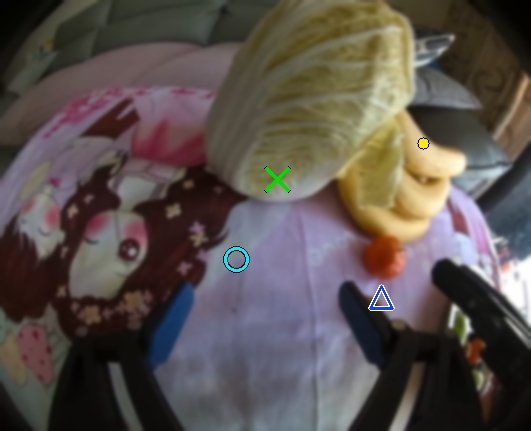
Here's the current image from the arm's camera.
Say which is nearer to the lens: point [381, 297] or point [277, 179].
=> That would be point [277, 179].
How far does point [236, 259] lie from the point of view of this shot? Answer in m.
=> 0.148 m.
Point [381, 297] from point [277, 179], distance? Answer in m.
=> ~0.140 m
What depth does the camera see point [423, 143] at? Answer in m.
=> The depth is 0.124 m.
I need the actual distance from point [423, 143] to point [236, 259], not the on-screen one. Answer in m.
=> Roughly 0.187 m.
